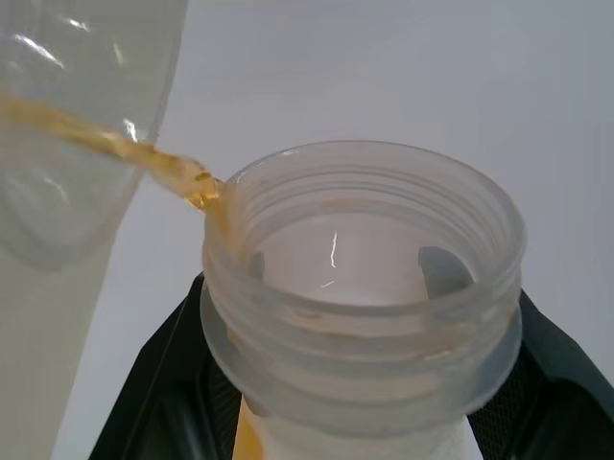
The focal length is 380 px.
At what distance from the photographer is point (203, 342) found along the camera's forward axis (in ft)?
0.212

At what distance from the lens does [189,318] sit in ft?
0.227

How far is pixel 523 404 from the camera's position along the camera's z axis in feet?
0.213

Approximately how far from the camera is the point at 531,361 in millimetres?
64

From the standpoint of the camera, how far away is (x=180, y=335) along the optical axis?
0.219ft

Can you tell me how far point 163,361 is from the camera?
63 mm

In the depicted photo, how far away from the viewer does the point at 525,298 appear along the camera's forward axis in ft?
0.240
